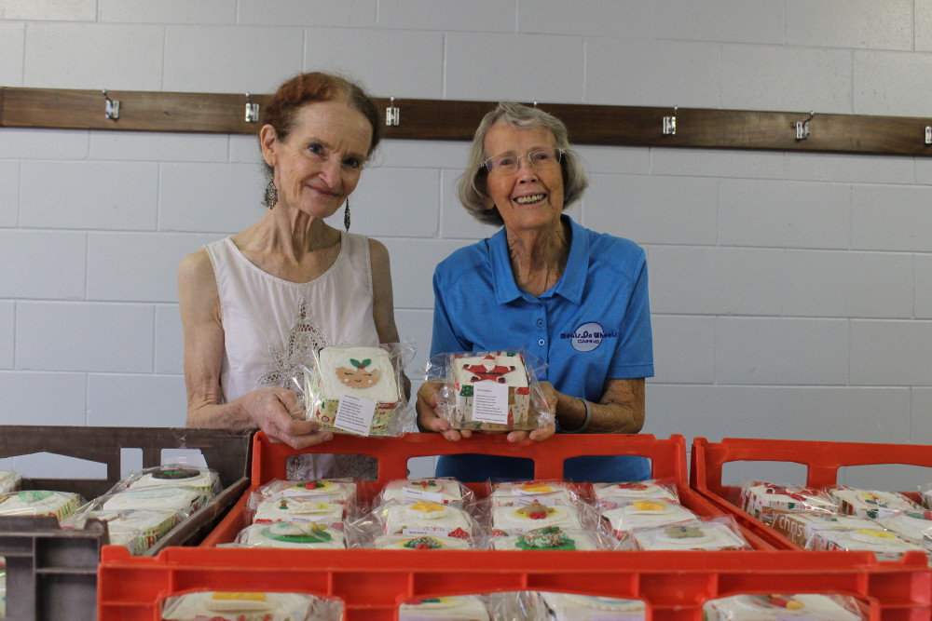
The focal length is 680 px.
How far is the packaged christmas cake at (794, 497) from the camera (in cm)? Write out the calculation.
Edges: (739, 506), (838, 506)
Actual size: about 15.8 cm
Size in pixels = 838 - 739 = 99 px
Depth = focal length * actual size / size in pixels = 680 * 15.8 / 99 = 108.5 cm
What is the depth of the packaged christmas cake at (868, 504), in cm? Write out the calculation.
Edges: (831, 496), (923, 508)
Actual size: about 14.9 cm
Size in pixels = sqrt((923 - 831)^2 + (508 - 496)^2) = 93 px
Depth = focal length * actual size / size in pixels = 680 * 14.9 / 93 = 108.9 cm
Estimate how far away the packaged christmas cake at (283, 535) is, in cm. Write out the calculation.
Edges: (237, 536), (345, 538)
Actual size: about 13.8 cm
Size in pixels = sqrt((345 - 237)^2 + (538 - 536)^2) = 108 px
Depth = focal length * actual size / size in pixels = 680 * 13.8 / 108 = 86.9 cm
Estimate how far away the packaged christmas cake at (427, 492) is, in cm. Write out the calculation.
Edges: (382, 491), (474, 497)
Actual size: about 14.5 cm
Size in pixels = sqrt((474 - 382)^2 + (497 - 491)^2) = 92 px
Depth = focal length * actual size / size in pixels = 680 * 14.5 / 92 = 107.2 cm
